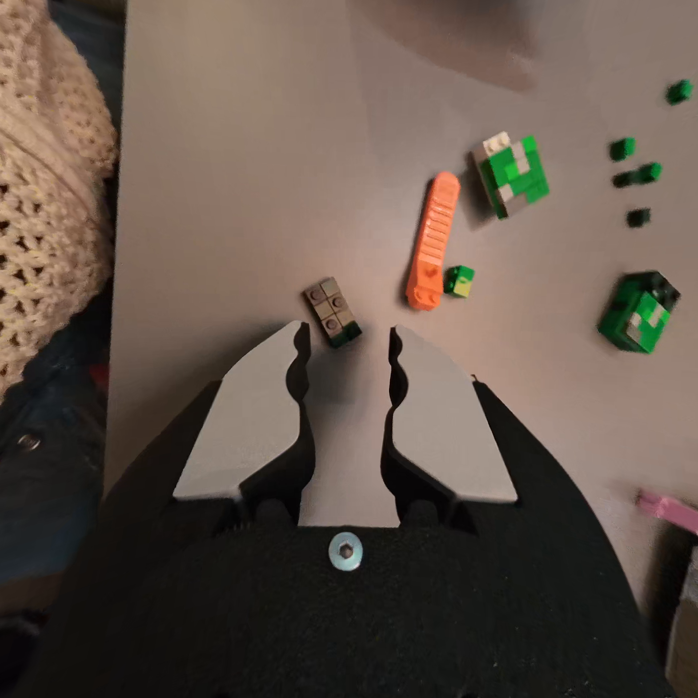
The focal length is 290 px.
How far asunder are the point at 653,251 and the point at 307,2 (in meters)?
0.272

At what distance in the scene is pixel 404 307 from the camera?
0.162m

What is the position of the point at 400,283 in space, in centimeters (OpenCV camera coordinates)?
(2.8, -3.6, 16.0)

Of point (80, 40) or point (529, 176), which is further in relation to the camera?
point (80, 40)

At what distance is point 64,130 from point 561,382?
303 millimetres

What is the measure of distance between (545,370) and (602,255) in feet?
0.296

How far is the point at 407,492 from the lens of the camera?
0.236 ft

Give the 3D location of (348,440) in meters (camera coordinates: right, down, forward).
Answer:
(0.000, 0.050, 0.161)

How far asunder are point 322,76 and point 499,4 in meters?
0.113

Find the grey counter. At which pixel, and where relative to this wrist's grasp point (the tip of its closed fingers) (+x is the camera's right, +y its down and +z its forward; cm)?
(245,151), offset (-4.6, -7.8, -1.3)

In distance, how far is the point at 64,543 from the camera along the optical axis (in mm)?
185

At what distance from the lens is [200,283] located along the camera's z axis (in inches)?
5.15

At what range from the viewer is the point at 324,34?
13.4cm

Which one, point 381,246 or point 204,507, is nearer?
point 204,507

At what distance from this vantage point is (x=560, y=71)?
0.175 meters

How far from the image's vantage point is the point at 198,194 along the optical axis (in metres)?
0.127

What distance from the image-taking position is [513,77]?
166 millimetres
